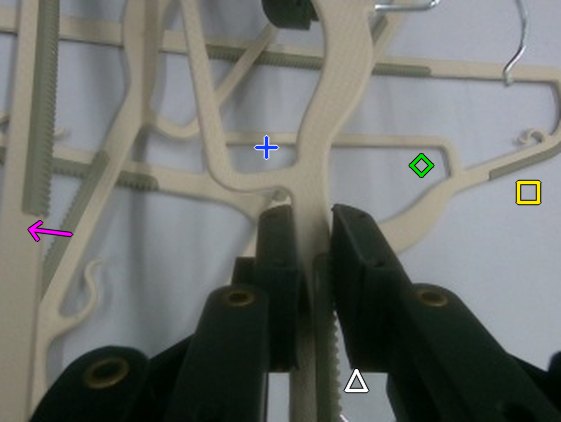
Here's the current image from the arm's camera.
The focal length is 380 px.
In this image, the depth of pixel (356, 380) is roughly 18 cm.
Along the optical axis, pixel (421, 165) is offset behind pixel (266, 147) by 3 cm.
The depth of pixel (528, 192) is 26 cm.
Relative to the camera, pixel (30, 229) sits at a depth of 15 cm.
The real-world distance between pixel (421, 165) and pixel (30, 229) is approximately 21 cm.
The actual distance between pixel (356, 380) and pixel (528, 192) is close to 18 cm.
